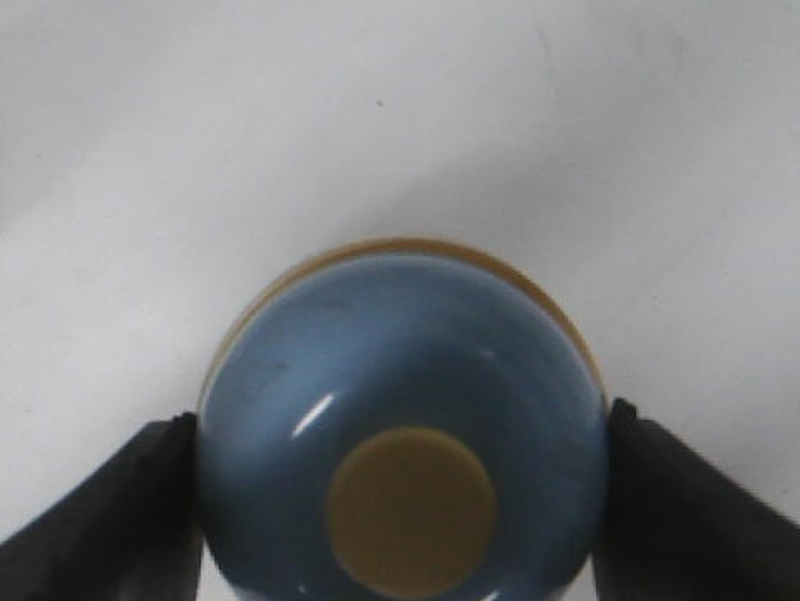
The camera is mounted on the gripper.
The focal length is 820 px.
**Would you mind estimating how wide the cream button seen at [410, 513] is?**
1.9 cm

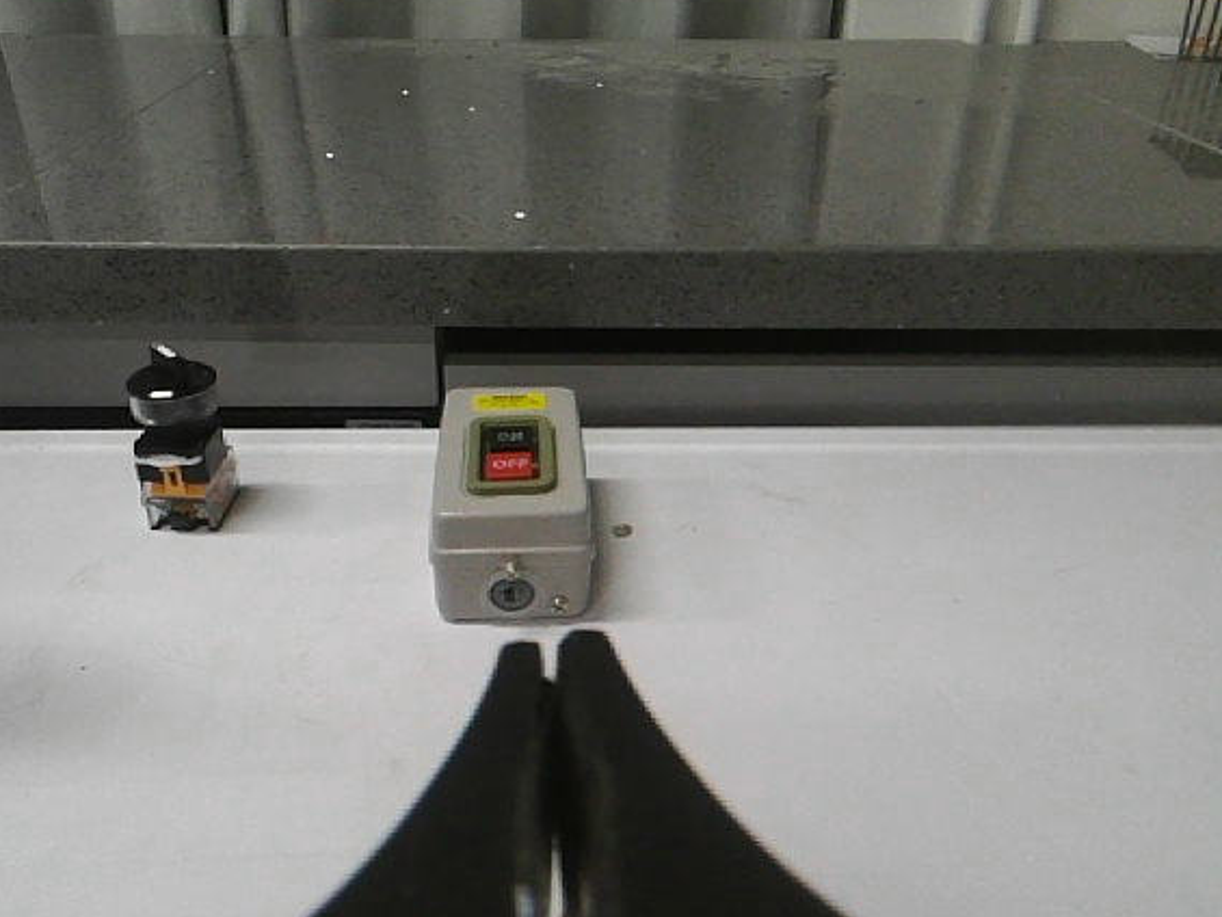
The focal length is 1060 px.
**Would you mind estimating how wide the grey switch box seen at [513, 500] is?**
5.7 cm

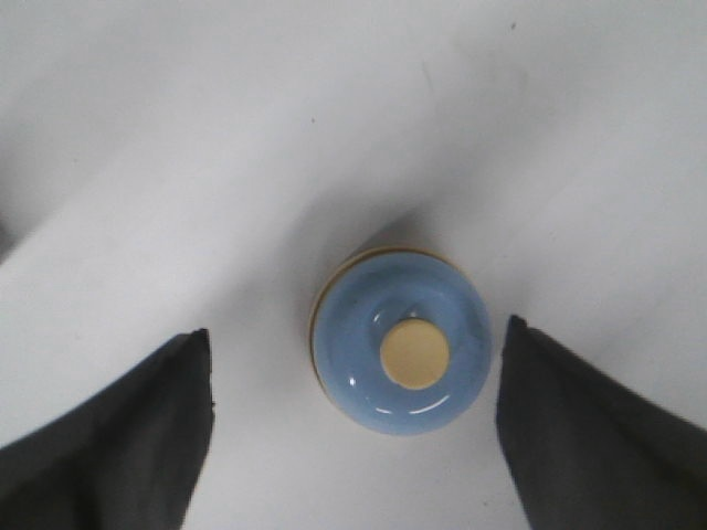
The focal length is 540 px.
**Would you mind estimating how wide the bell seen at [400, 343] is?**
5.6 cm

